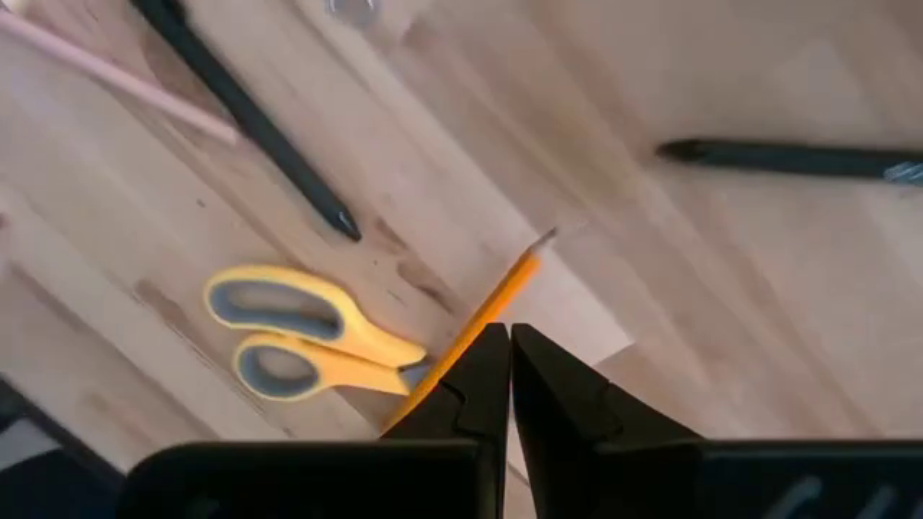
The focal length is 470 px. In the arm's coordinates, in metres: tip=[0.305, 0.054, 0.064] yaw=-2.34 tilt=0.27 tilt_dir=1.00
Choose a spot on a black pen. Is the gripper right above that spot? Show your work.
Black pen: pixel (251, 120)
Going straight down, the gripper lands at: (549, 235)
Offset right in the image ≈ -0.112 m
Offset up in the image ≈ 0.039 m
Image right, in the arm's axes = (cos(yaw), sin(yaw)) = (cos(-2.34), sin(-2.34)) = (-0.696, -0.718)
Image up, in the arm's axes = (-sin(yaw), cos(yaw)) = (0.718, -0.696)
Move = offset right × image right + offset up × image up = -0.112 × (-0.696, -0.718) + 0.039 × (0.718, -0.696) = (0.106, 0.053) m
Goal = tip + move = (0.305, 0.054) + (0.106, 0.053) = (0.411, 0.107) m
Distance to move = √(0.106² + 0.053²) = 0.119 m
Lined up (within 0.02 m)? 0.119 ≥ 0.02, so no
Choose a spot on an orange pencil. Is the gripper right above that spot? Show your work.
Orange pencil: pixel (524, 268)
Going straight down, the gripper lands at: (549, 235)
Offset right in the image ≈ -0.009 m
Offset up in the image ≈ -0.013 m
Image right, in the arm's axes = (cos(yaw), sin(yaw)) = (cos(-2.34), sin(-2.34)) = (-0.696, -0.718)
Image up, in the arm's axes = (-sin(yaw), cos(yaw)) = (0.718, -0.696)
Move = offset right × image right + offset up × image up = -0.009 × (-0.696, -0.718) + (-0.013) × (0.718, -0.696) = (-0.003, 0.016) m
Goal = tip + move = (0.305, 0.054) + (-0.003, 0.016) = (0.302, 0.070) m
Distance to move = √((-0.003)² + 0.016²) = 0.016 m
Lined up (within 0.02 m)? 0.016 < 0.02, so yes
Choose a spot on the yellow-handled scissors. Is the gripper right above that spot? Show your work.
Yellow-handled scissors: pixel (351, 353)
Going straight down, the gripper lands at: (549, 235)
Offset right in the image ≈ -0.085 m
Offset up in the image ≈ -0.063 m
Image right, in the arm's axes = (cos(yaw), sin(yaw)) = (cos(-2.34), sin(-2.34)) = (-0.696, -0.718)
Image up, in the arm's axes = (-sin(yaw), cos(yaw)) = (0.718, -0.696)
Move = offset right × image right + offset up × image up = -0.085 × (-0.696, -0.718) + (-0.063) × (0.718, -0.696) = (0.014, 0.105) m
Goal = tip + move = (0.305, 0.054) + (0.014, 0.105) = (0.319, 0.159) m
Distance to move = √(0.014² + 0.105²) = 0.106 m
Lined up (within 0.02 m)? 0.106 ≥ 0.02, so no
